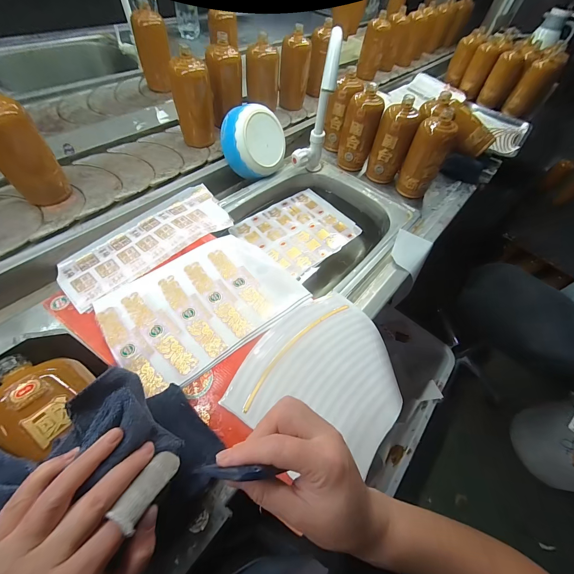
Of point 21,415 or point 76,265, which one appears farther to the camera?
point 76,265

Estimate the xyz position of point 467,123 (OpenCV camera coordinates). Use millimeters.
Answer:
(470, -425, 715)

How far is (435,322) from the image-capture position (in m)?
1.398

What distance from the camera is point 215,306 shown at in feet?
1.488

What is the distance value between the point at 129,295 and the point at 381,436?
43.7 centimetres

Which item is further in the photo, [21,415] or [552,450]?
[552,450]

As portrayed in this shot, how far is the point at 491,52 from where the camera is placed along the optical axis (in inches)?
40.00

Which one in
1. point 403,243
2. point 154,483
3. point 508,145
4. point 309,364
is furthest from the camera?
point 508,145

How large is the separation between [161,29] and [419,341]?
1229 mm

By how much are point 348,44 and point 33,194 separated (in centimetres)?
131.5

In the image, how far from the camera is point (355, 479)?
0.675 feet

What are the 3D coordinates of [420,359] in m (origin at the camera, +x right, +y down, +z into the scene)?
(0.484, 0.262, 0.996)

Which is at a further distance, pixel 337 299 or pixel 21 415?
pixel 337 299

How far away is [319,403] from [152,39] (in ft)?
3.296

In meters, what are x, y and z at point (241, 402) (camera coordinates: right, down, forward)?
(-0.061, 0.156, 0.371)

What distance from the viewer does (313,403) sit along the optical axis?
0.385m

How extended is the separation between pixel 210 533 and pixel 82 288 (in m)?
0.407

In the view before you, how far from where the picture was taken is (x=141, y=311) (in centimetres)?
43.9

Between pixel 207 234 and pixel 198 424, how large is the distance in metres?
0.349

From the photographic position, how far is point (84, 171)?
59.6 cm

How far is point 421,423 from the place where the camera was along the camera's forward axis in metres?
0.788

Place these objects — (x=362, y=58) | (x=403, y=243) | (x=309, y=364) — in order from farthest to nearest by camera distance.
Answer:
(x=362, y=58) → (x=403, y=243) → (x=309, y=364)

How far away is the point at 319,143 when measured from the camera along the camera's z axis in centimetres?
67.3
